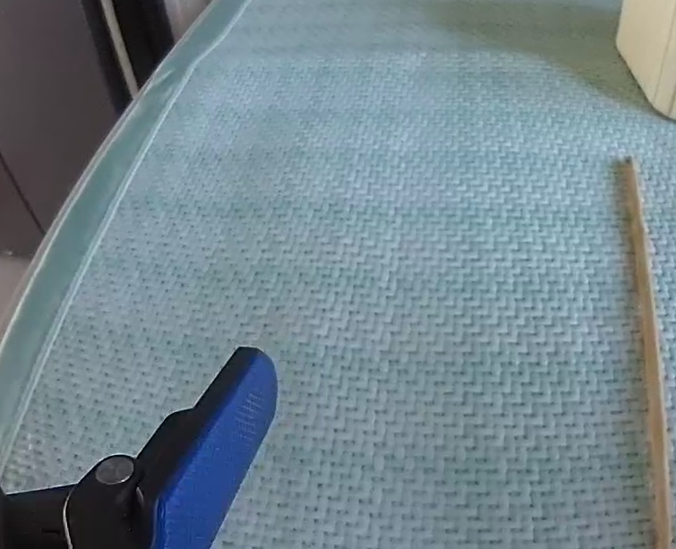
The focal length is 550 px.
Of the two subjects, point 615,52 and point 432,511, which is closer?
point 432,511

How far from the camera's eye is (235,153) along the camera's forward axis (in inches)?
13.24

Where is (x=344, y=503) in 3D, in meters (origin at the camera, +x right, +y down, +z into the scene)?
(-0.001, 0.084, 0.193)

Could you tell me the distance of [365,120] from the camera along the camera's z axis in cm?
33.8

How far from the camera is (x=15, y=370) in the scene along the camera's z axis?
0.250m

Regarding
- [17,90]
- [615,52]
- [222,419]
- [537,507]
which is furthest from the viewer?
[17,90]

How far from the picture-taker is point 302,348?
23.9 cm

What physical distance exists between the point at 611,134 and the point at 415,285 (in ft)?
0.538

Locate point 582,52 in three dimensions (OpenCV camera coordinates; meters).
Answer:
(0.177, -0.165, 0.358)

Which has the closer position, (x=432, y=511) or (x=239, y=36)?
(x=432, y=511)

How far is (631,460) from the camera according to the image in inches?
7.08

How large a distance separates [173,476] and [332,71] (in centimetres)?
34.3

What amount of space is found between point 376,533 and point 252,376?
0.104 meters

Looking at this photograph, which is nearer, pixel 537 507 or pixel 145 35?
pixel 537 507

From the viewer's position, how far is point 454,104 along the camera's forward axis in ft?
1.101

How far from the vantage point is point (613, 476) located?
0.178 meters

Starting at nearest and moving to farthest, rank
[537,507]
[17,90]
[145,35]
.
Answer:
[537,507]
[145,35]
[17,90]

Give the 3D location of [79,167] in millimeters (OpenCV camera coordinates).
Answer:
(-550, -197, 1053)

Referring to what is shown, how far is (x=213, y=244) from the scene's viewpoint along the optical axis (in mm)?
287

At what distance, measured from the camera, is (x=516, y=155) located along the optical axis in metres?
0.296

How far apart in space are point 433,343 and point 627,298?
91mm

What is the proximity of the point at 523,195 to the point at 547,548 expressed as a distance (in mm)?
179

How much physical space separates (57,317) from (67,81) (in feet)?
2.605
